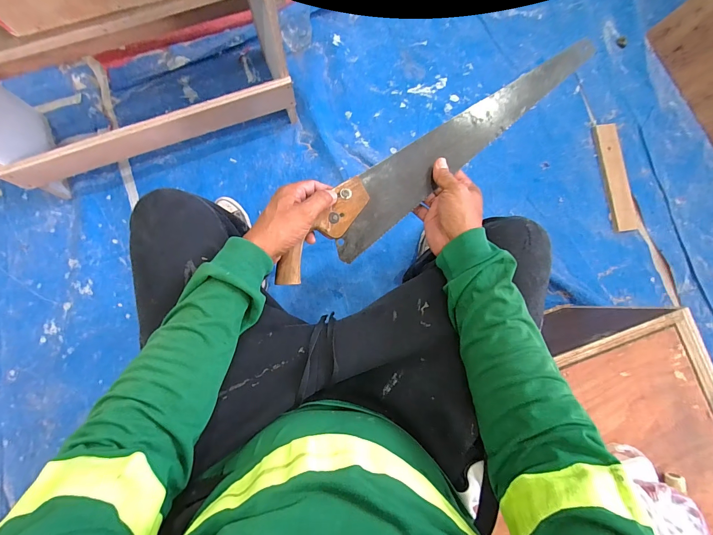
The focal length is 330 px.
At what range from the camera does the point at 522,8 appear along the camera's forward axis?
1022mm

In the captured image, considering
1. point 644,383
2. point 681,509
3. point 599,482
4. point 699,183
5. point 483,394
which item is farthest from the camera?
point 699,183

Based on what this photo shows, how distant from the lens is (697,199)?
1.01 metres

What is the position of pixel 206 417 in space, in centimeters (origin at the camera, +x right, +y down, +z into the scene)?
(-16.8, 16.8, 36.6)

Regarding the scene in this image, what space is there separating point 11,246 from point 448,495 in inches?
46.31

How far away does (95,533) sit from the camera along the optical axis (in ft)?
0.76

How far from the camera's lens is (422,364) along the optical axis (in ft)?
1.44

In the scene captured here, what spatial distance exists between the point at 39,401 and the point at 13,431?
0.307ft

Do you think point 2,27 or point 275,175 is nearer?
point 2,27

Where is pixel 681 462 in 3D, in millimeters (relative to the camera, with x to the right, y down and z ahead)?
(591, 355, 597)

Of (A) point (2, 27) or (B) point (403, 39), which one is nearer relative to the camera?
(A) point (2, 27)

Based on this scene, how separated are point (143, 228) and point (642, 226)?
4.160ft

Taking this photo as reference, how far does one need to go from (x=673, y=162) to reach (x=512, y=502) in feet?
3.96

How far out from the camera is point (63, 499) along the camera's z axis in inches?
9.58

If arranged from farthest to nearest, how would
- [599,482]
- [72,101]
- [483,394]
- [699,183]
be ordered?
[699,183] > [72,101] > [483,394] > [599,482]

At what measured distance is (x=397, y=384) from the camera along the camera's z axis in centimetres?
44.4

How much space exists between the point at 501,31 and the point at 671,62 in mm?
530

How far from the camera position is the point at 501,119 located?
1.566 feet

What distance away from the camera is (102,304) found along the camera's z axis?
2.889 ft

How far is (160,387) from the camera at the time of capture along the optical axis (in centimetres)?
32.2

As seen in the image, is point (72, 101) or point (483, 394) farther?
point (72, 101)

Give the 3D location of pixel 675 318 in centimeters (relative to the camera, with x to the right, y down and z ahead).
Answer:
(60.5, 9.7, 62.2)

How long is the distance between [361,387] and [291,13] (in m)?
1.03
